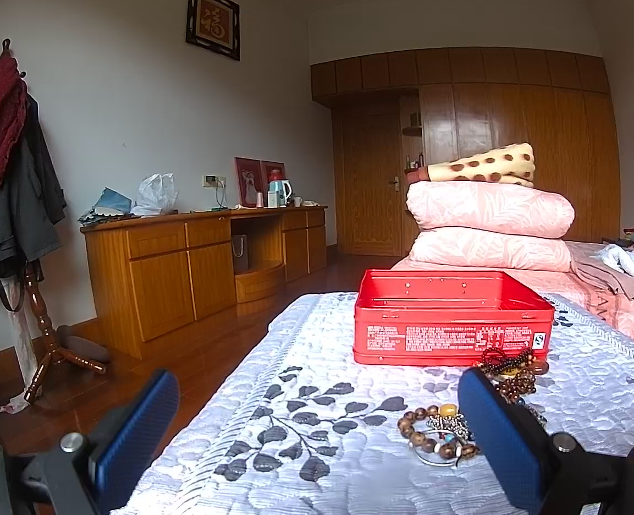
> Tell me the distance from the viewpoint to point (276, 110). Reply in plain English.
10.7 feet from the camera.
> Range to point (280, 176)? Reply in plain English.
Roughly 11.0 feet from the viewpoint.
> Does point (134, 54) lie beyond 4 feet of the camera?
Yes
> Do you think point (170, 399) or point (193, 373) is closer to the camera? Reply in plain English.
The closer one is point (170, 399).
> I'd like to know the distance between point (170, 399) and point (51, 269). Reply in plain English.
Approximately 6.1 feet.
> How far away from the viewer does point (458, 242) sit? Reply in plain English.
It's roughly 3.8 feet from the lens.
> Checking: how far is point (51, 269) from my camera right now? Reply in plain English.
Around 4.5 feet.
